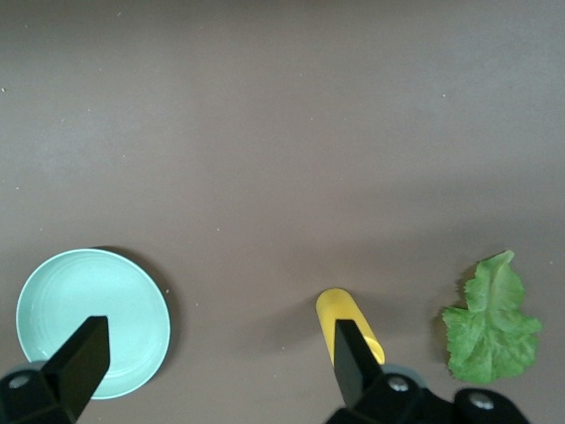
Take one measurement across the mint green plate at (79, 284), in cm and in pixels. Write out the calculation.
True size ≈ 19.8 cm
Edge pixels: (26, 280), (163, 358)
Size in pixels = √((163 - 26)² + (358 - 280)²) = 158 px
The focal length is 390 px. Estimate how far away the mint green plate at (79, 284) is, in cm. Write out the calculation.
Distance = focal length · true size / size in pixels = 390 · 19.8 / 158 = 48.9 cm
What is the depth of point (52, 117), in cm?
48.5
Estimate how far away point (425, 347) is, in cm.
48.8
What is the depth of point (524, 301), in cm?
47.6
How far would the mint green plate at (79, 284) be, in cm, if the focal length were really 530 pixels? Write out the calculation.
Distance = focal length · true size / size in pixels = 530 · 19.8 / 158 = 66.4 cm
